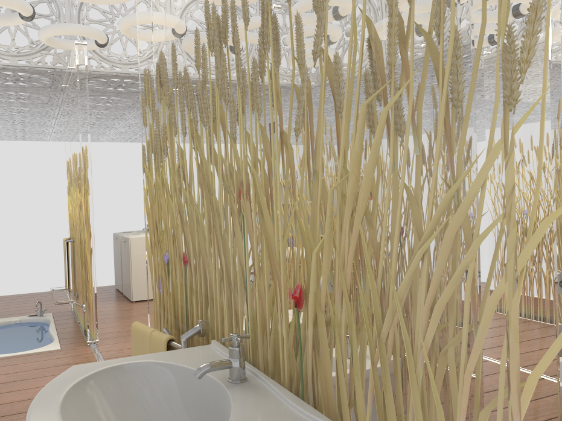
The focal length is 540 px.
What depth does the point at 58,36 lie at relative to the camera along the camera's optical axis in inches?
246

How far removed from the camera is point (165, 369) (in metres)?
1.25

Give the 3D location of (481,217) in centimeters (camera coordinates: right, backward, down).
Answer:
(21, -56, 1)

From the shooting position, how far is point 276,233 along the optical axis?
1020 millimetres

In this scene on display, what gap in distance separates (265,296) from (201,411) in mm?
309

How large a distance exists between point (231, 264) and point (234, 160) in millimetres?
245

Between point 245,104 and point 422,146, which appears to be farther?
point 245,104

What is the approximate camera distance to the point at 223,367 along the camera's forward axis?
1.08 meters

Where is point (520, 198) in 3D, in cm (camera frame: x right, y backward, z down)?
(25, -56, -1)

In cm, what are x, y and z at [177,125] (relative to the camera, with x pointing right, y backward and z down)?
(-32, -165, -26)

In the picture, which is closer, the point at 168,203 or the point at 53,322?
the point at 168,203

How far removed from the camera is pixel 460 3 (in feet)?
1.89

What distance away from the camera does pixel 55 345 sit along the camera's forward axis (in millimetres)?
4596

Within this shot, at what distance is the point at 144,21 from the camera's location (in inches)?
79.2

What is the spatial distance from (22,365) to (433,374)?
4174 mm

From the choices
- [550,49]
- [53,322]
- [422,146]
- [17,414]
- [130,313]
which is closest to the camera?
[550,49]

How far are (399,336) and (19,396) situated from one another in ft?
11.2

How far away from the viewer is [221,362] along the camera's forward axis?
1.09m

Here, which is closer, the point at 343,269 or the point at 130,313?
the point at 343,269

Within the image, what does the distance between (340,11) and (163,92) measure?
1.11 m

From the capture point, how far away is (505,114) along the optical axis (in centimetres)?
53

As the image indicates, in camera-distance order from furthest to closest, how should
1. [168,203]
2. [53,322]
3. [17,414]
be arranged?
1. [53,322]
2. [17,414]
3. [168,203]

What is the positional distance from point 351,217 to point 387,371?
22 centimetres
